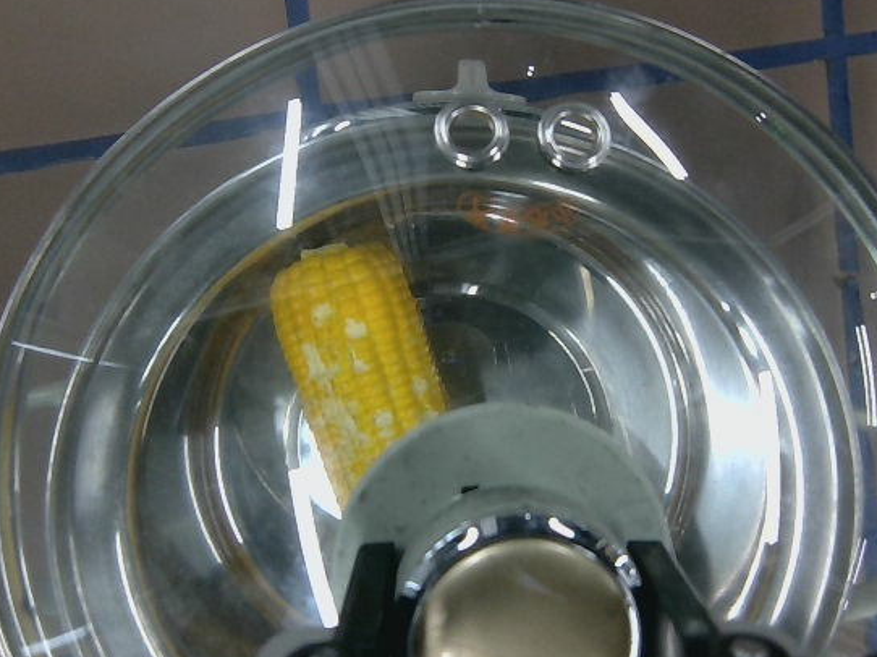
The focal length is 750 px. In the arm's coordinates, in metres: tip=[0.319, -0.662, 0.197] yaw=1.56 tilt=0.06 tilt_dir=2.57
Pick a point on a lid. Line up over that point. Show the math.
Lid: pixel (625, 240)
Where the gripper would land: (511, 588)
Gap right in the picture ≈ 0.042 m
Gap up in the picture ≈ 0.076 m
Picture right, in the arm's axes = (cos(yaw), sin(yaw)) = (cos(1.56), sin(1.56)) = (0.011, 1.000)
Picture up, in the arm's axes = (-sin(yaw), cos(yaw)) = (-1.000, 0.011)
Move = gap right × picture right + gap up × picture up = 0.042 × (0.011, 1.000) + 0.076 × (-1.000, 0.011) = (-0.076, 0.043) m
Target = tip + move = (0.319, -0.662) + (-0.076, 0.043) = (0.243, -0.619) m
Length of the move = √((-0.076)² + 0.043²) = 0.087 m
Lined up before the move (within 0.02 m)? 0.087 ≥ 0.02, so no
